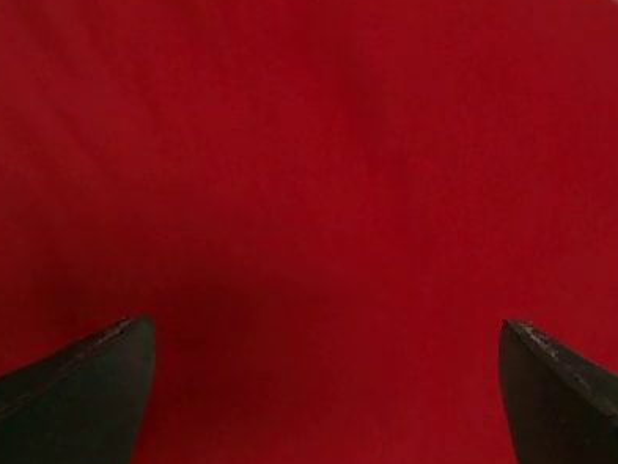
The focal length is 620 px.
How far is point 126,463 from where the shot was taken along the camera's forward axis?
0.134 metres

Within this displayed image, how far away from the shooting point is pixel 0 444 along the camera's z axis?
3.42 inches

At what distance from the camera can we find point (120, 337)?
13.0 centimetres

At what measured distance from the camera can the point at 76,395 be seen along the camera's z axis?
110 mm

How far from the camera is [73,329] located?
22.5 centimetres

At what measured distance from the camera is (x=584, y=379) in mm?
98

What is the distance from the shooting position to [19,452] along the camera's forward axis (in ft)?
0.300

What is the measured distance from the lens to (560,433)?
3.99 inches
